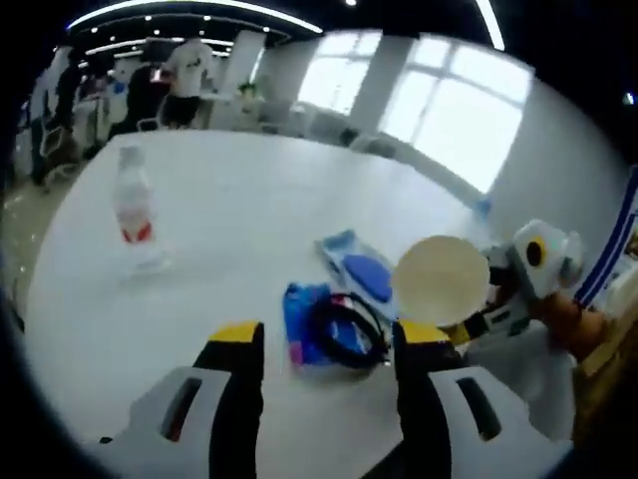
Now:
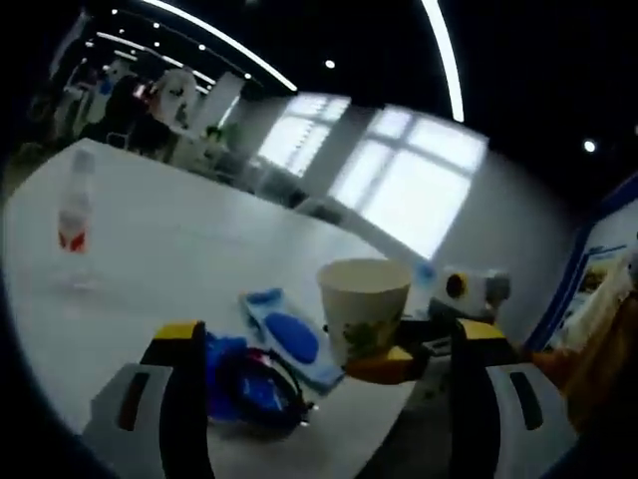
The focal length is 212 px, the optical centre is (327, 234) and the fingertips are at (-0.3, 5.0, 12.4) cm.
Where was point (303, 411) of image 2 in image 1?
[384, 351]
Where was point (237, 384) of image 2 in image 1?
[327, 329]
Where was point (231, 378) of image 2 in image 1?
[321, 324]
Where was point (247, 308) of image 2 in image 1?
[325, 254]
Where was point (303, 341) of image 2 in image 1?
[380, 280]
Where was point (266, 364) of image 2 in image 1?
[348, 307]
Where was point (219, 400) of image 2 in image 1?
[311, 349]
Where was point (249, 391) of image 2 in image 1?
[337, 335]
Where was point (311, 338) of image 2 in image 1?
[387, 276]
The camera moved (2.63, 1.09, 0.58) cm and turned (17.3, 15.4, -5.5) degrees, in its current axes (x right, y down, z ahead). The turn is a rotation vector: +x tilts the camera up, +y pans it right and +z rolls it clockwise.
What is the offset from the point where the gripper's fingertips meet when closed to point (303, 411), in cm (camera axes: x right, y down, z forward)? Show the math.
Match in image 1: (384, 351)
Lens distortion: too large to triangulate
Depth by eye ≈ 18.0 cm
Right of the camera ≈ -2.8 cm
Down from the camera ≈ 20.5 cm
Offset = (right, down, depth) − fingertips = (-2.8, 20.5, 18.0) − (-0.3, 5.0, 12.4) = (-2.5, 15.5, 5.6) cm
Would closing now pinch that exact spot? no
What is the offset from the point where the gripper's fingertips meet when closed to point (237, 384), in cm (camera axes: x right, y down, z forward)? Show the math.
Match in image 1: (327, 329)
Lens distortion: too large to triangulate
Depth by eye ≈ 16.9 cm
Right of the camera ≈ -9.6 cm
Down from the camera ≈ 16.0 cm
Offset = (right, down, depth) − fingertips = (-9.6, 16.0, 16.9) − (-0.3, 5.0, 12.4) = (-9.3, 11.0, 4.5) cm
Would closing now pinch that exact spot? no
